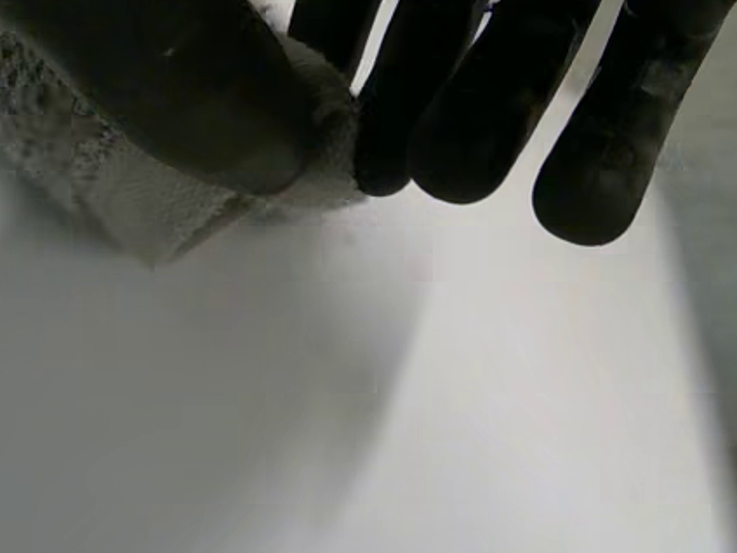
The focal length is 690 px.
The surface at (734, 385) or the surface at (736, 183): which one is nearer the camera? Tell me briefly.
the surface at (736, 183)
What's the distance from my viewpoint to the surface at (696, 296)? Tell me briefly.
I'd say 71.7 cm.
Give me the range from the camera to the surface at (682, 221). Tell me briefly.
Depth: 67.5 cm.
how far is it the surface at (696, 296) to the surface at (734, 385)
Tell me briefly.
Close to 13.2 cm.
Quick one: depth of the surface at (713, 199)? Tell me briefly.
It's 65.6 cm away.
Find the depth of the surface at (694, 312). Tell me briefly.
The depth is 72.7 cm.
How far away from the viewer does the surface at (717, 225) sit? Tell me briefly.
66.9 cm, roughly.
